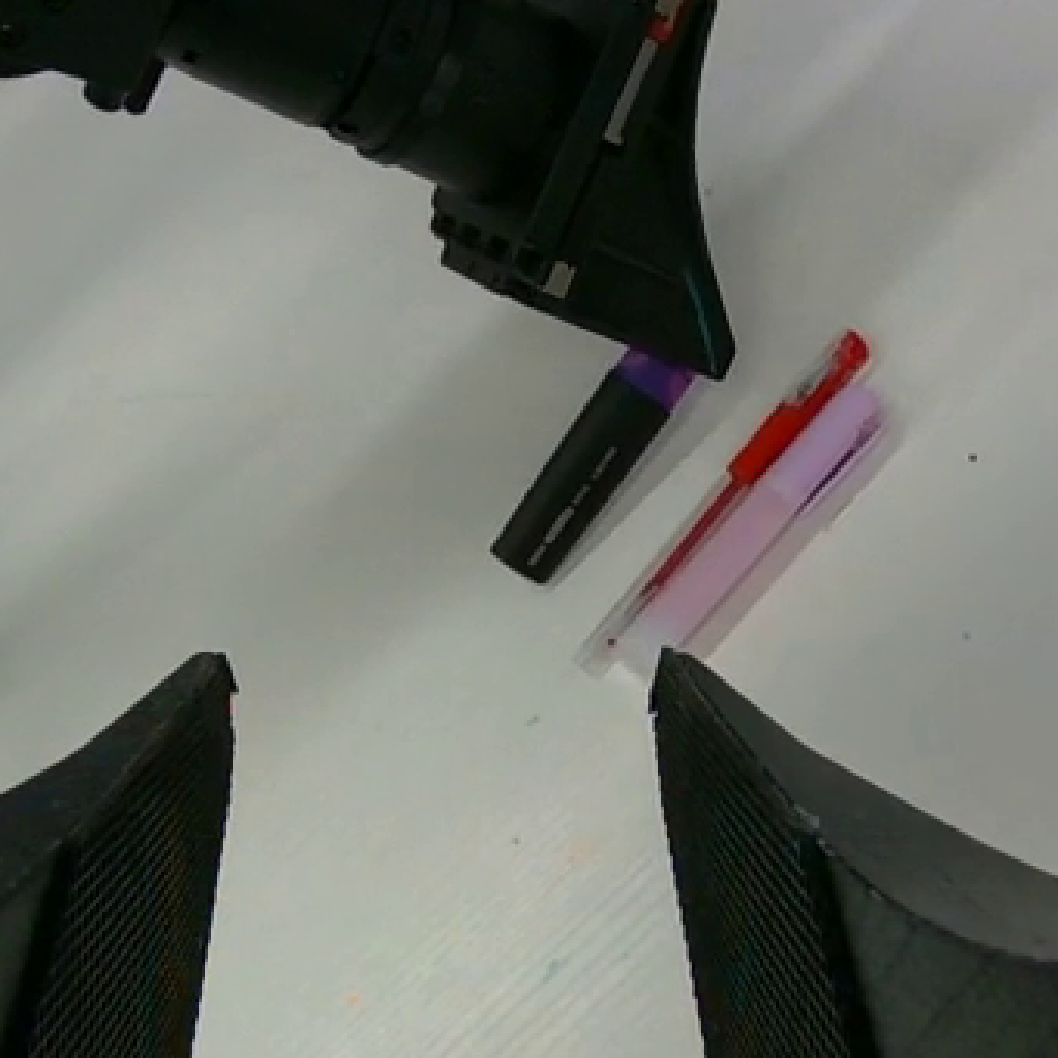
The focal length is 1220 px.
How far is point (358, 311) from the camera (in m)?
0.503
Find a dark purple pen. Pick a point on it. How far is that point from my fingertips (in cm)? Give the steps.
Where the fingertips would meet: at (440, 687), depth ~ 14.9 cm
Dark purple pen: at (631, 404), depth ~ 40.0 cm
Ahead = object depth - fingertip depth = 40.0 - 14.9 = 25.1 cm
Right of the fingertips ~ 6.0 cm
Down from the fingertips ~ -5.8 cm
Distance = sqrt(ahead**2 + right**2 + down**2) = sqrt(25.1**2 + 6.0**2 + (-5.8)**2) = 26.5 cm
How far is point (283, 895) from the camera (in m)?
0.407
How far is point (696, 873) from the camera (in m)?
0.126
